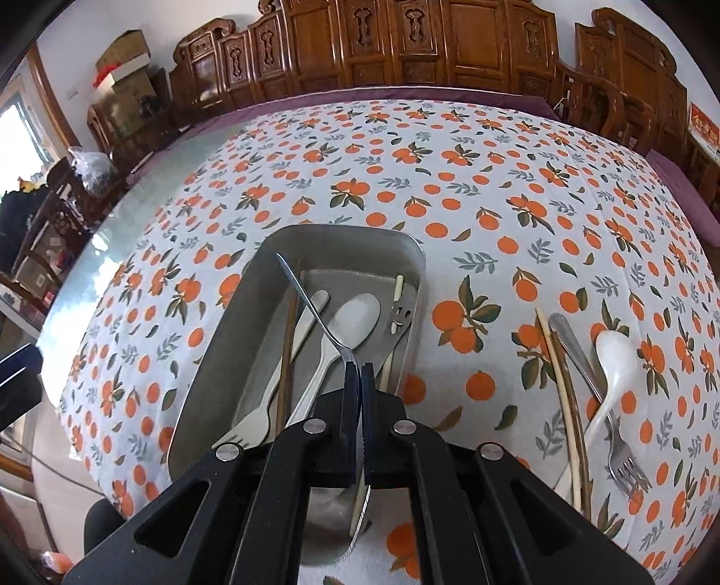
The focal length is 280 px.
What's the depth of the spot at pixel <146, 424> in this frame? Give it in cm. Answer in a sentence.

In camera coordinates, the spot at pixel <146, 424> has a depth of 19.2 centimeters.

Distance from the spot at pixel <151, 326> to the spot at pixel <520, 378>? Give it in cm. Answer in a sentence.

Between the spot at pixel <520, 378> and the spot at pixel <151, 326>, the distance is 36.5 centimeters.

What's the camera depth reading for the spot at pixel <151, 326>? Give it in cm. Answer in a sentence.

Relative to the camera, the spot at pixel <151, 326> sits at a depth of 25.4 centimeters.

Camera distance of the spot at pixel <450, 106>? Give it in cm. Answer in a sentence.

The distance between the lens and the spot at pixel <450, 106> is 43.7 centimeters.

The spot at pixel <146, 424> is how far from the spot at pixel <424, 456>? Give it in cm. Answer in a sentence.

Going straight from the spot at pixel <424, 456> to the spot at pixel <146, 424> covers 26.8 centimeters.

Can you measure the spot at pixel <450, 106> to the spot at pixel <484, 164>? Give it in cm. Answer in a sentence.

Taking depth into account, the spot at pixel <450, 106> and the spot at pixel <484, 164> are 25.5 centimeters apart.

